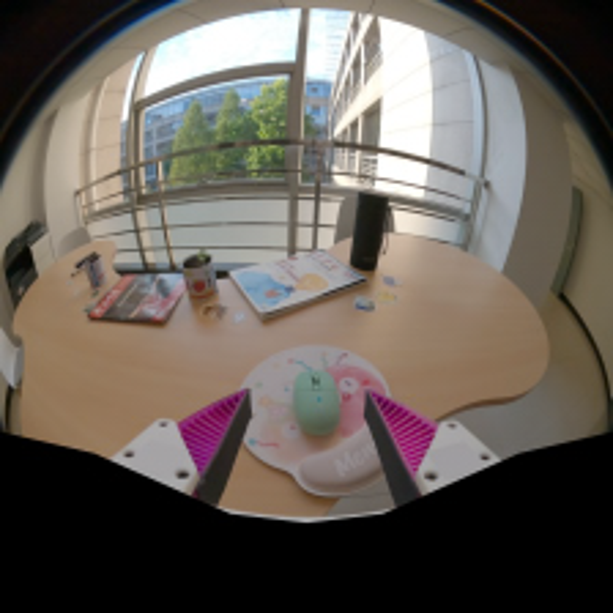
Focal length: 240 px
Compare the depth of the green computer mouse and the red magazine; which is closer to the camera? The green computer mouse
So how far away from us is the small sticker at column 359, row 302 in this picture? 0.520 meters
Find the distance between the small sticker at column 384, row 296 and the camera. 0.541 meters
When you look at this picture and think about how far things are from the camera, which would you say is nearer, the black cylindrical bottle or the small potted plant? The small potted plant
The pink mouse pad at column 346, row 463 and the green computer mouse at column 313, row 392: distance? 0.102 meters
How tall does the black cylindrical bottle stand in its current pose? 0.195 meters
